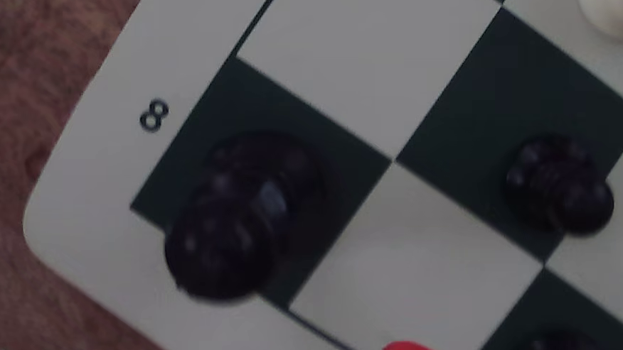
sensor-to-point <397, 155> distance:
163 millimetres
sensor-to-point <491, 155> distance:
162 millimetres
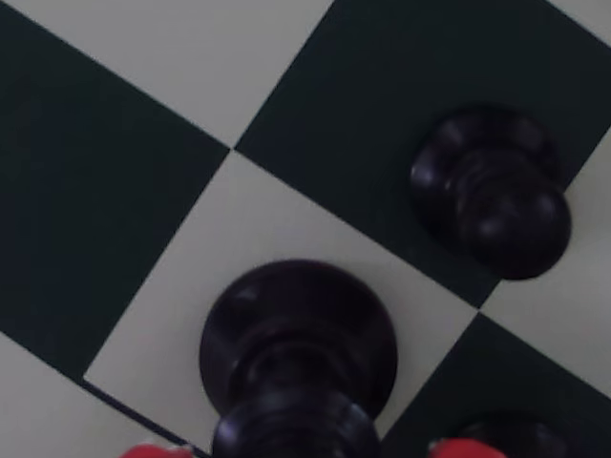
sensor-to-point <136, 219> distance:
143 millimetres
sensor-to-point <210, 205> distance:
143 millimetres
